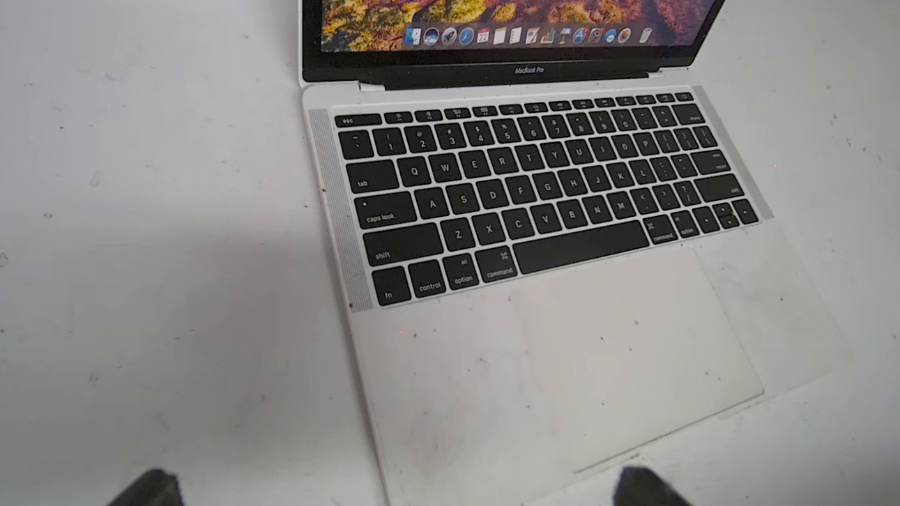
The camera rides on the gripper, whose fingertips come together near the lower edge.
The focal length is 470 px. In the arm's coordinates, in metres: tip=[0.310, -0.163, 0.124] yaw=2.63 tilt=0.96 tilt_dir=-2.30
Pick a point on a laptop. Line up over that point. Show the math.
Laptop: at (583, 299)
Going straight down, the gripper lands at: (321, 478)
Offset right in the picture ~ 0.138 m
Offset up in the picture ~ 0.082 m
Picture right, in the arm's axes = (cos(yaw), sin(yaw)) = (cos(2.63), sin(2.63)) = (-0.872, 0.490)
Picture up, in the arm's axes = (-sin(yaw), cos(yaw)) = (-0.490, -0.872)
Move = offset right * picture right + offset up * picture up = 0.138 * (-0.872, 0.490) + 0.082 * (-0.490, -0.872) = (-0.161, -0.004) m
Goal = tip + move = (0.310, -0.163) + (-0.161, -0.004) = (0.149, -0.167) m
Distance to move = sqrt((-0.161)**2 + (-0.004)**2) = 0.161 m
Lined up already (within 0.02 m)? 0.161 >= 0.02, so no
